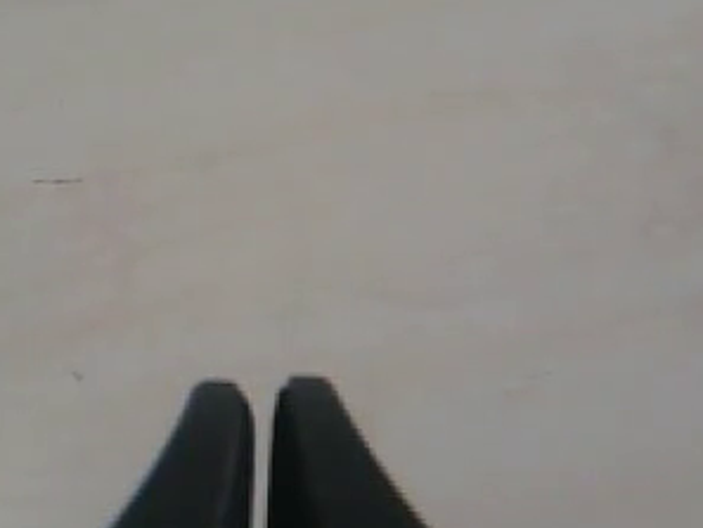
The estimated depth of the surface at (382, 337) from the camera is 377 mm.
The distance between the lens and the surface at (145, 432) is 365 mm.
The surface at (171, 164) lies at roughly 473 mm from the camera.
The depth of the surface at (569, 176) is 419 mm.
The straight-line distance between the surface at (382, 337) and the surface at (145, 432) is 80 mm.
The picture puts the surface at (84, 436) at a depth of 369 mm.
